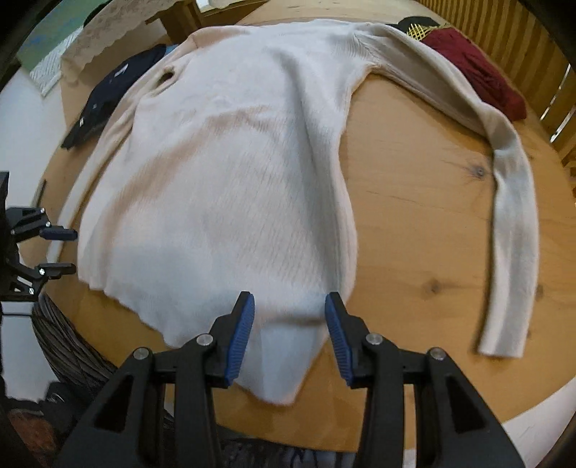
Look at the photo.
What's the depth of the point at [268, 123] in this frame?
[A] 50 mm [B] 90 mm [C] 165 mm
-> [C]
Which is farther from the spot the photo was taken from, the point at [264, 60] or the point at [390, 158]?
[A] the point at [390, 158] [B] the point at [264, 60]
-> [B]
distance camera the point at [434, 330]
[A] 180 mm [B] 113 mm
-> [B]
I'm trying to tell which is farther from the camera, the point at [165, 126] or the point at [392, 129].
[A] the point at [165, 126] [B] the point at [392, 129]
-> [A]
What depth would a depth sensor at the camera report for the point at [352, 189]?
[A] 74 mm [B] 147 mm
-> [B]
